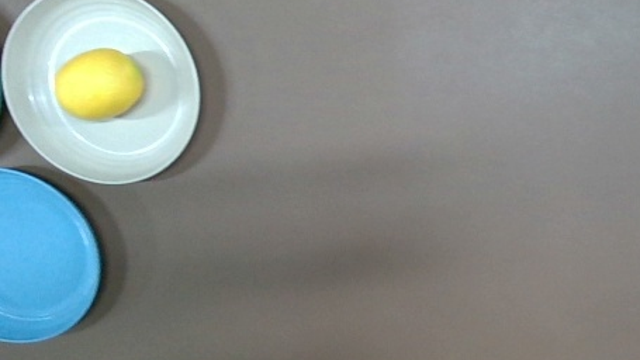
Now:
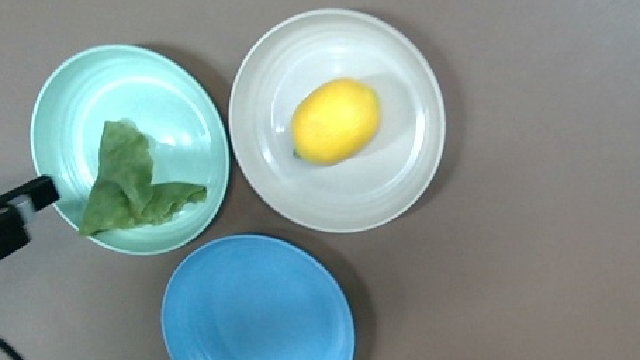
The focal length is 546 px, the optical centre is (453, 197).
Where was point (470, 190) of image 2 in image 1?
[220, 167]
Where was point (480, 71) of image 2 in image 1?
[241, 67]
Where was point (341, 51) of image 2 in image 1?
[120, 24]
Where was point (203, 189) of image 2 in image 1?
out of view
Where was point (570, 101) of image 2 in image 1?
[313, 108]
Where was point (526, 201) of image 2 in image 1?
[266, 185]
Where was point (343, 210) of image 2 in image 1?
[103, 163]
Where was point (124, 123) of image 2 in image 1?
out of view
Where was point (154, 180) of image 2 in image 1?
out of view
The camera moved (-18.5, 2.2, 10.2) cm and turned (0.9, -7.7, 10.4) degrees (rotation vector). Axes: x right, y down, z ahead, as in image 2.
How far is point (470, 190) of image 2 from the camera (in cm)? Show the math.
In image 1: (220, 167)
Lens distortion: small
Without the rotation = (220, 167) rotated by (-0.9, 7.7, -10.4) degrees = (301, 211)
Parallax in x = 301 − 470 = -169 px
Pixels from centre = 301 − 453 = -152 px
Depth = (focal length × move right − pixels from centre × move ahead) ÷ parallax = (546 × (-18.5) − (-152) × 10.2) ÷ (-169) = (-10101 − (-1550.4)) ÷ (-169) = -8550.6 ÷ (-169) = 50.6 cm
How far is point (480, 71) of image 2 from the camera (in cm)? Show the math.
In image 1: (241, 67)
Lens distortion: small
Without the rotation = (241, 67) rotated by (-0.9, 7.7, -10.4) degrees = (304, 113)
Parallax in x = 304 − 480 = -176 px
Pixels from centre = 304 − 453 = -149 px
Depth = (focal length × move right − pixels from centre × move ahead) ÷ parallax = (546 × (-18.5) − (-149) × 10.2) ÷ (-176) = (-10101 − (-1519.8)) ÷ (-176) = -8581.2 ÷ (-176) = 48.8 cm
